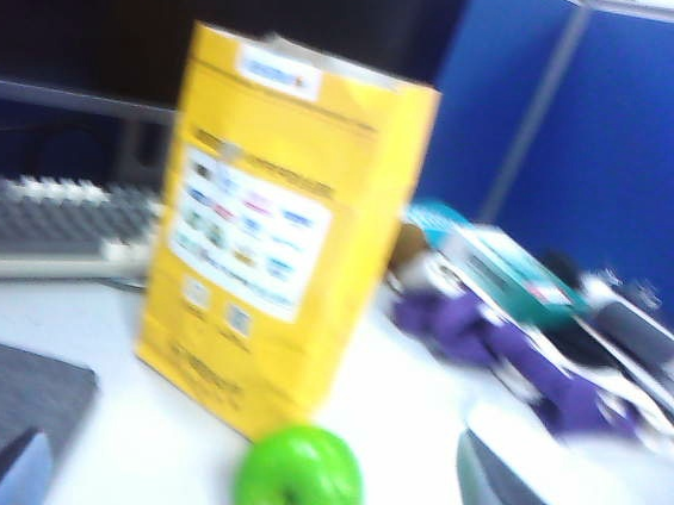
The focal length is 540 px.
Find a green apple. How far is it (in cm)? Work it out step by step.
Pixel: (298, 466)
Endpoints: (241, 465), (357, 465)
Size in pixels = 357 - 241 = 116 px
Physical size ~ 6.9 cm
Depth = focal length * physical size / size in pixels = 540 * 6.9 / 116 = 32.1 cm
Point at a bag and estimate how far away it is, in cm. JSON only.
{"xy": [298, 144], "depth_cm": 33.1}
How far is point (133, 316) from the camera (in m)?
0.515
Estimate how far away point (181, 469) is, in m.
0.375
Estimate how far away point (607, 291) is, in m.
0.657
